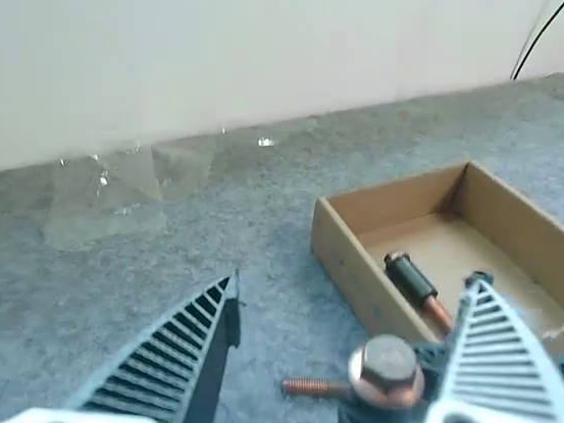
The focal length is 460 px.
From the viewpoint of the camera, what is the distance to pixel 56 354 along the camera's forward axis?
0.949ft

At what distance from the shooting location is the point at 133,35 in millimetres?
417

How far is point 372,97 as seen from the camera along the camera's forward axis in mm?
580

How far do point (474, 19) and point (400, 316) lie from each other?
0.452 m

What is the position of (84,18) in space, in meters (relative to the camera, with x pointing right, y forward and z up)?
(-0.171, 0.392, 0.166)

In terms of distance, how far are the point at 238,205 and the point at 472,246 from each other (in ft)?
0.666

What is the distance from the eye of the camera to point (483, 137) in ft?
1.761

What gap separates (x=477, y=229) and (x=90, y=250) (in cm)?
32.4

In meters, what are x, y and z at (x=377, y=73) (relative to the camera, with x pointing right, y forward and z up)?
(0.116, 0.561, 0.166)

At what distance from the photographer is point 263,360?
29.7 cm

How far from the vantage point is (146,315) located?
31.7 cm

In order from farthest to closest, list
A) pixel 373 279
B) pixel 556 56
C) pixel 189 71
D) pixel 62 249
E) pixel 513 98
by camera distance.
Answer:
1. pixel 556 56
2. pixel 513 98
3. pixel 189 71
4. pixel 62 249
5. pixel 373 279

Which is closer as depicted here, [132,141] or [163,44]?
[163,44]

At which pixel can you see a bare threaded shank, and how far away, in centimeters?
(312,386), 27.9 centimeters

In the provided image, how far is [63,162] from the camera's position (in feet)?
1.463

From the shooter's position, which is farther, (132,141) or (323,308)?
(132,141)

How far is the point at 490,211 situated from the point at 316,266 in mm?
153

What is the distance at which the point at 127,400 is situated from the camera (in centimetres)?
8.3
